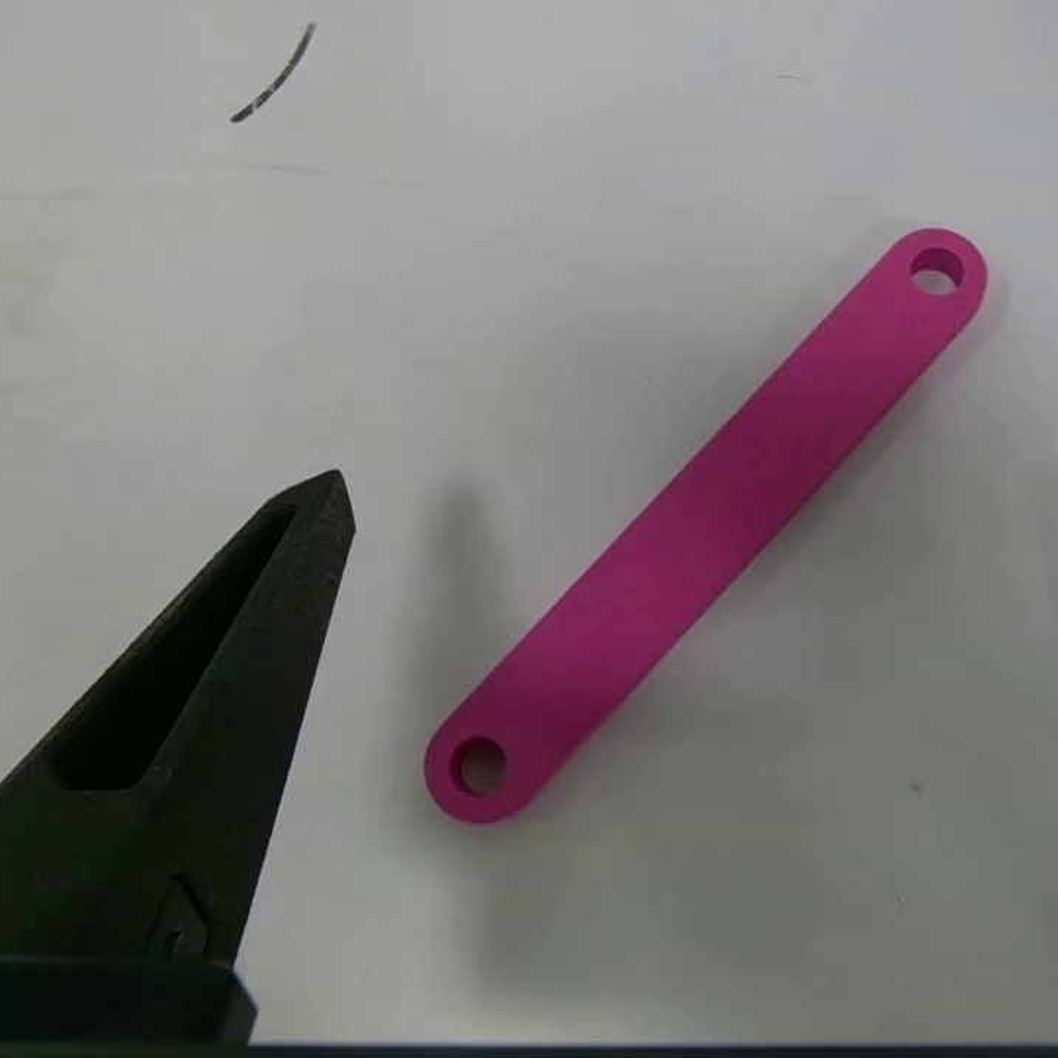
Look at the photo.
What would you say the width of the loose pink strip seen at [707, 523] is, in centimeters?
1.8 centimeters

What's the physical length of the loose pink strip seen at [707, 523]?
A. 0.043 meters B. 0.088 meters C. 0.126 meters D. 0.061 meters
C

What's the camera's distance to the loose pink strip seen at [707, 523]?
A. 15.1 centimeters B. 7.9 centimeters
A

